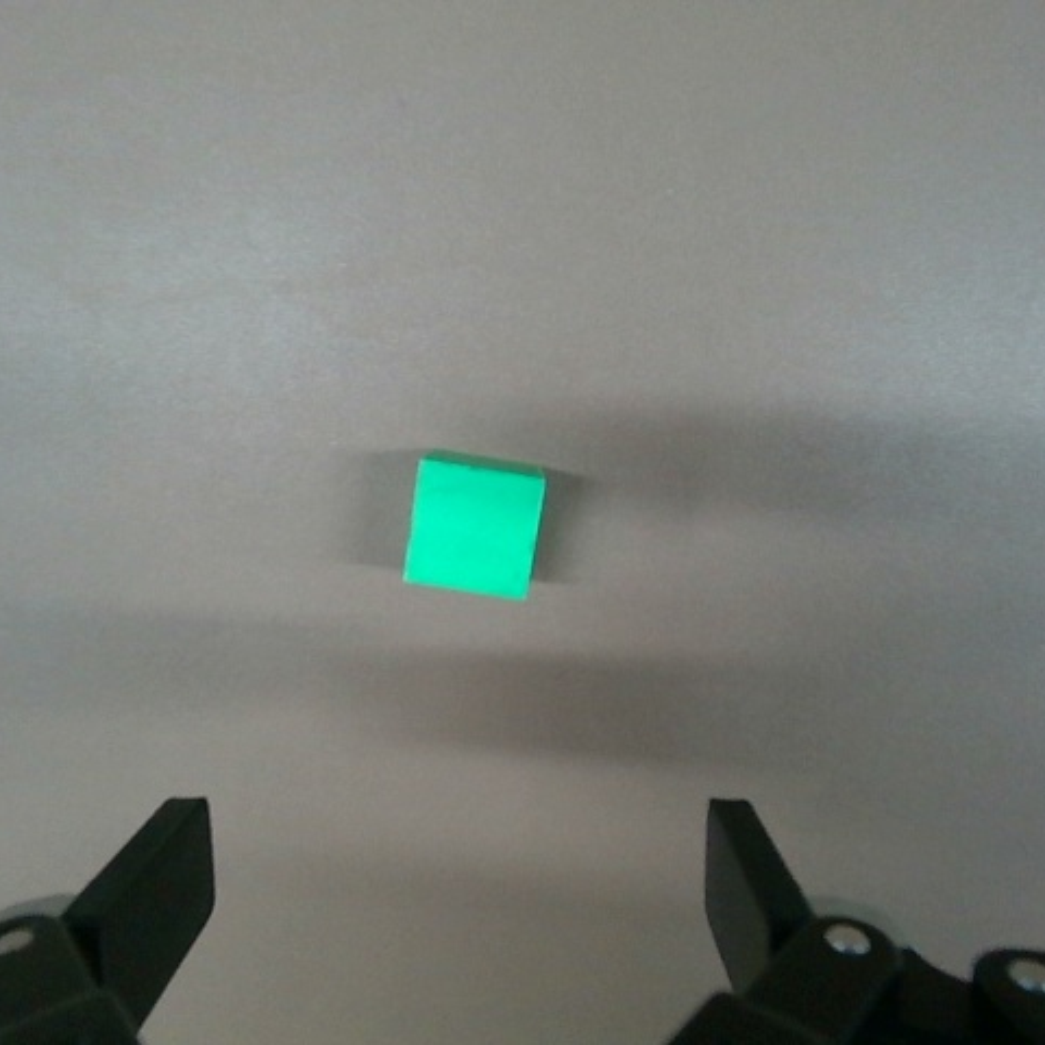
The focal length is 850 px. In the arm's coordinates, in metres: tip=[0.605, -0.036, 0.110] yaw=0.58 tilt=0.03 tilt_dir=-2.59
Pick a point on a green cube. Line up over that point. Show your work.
Green cube: at (475, 517)
Going straight down, the gripper lands at: (488, 691)
Gap right in the picture ≈ 0.000 m
Gap up in the picture ≈ 0.061 m
Picture right, in the arm's axes = (cos(yaw), sin(yaw)) = (cos(0.58), sin(0.58)) = (0.836, 0.548)
Picture up, in the arm's axes = (-sin(yaw), cos(yaw)) = (-0.548, 0.836)
Move = gap right × picture right + gap up × picture up = 0.000 × (0.836, 0.548) + 0.061 × (-0.548, 0.836) = (-0.033, 0.051) m
Goal = tip + move = (0.605, -0.036) + (-0.033, 0.051) = (0.572, 0.015) m
Length of the move = √((-0.033)² + 0.051²) = 0.061 m
Lined up already (within 0.02 m)? 0.061 ≥ 0.02, so no
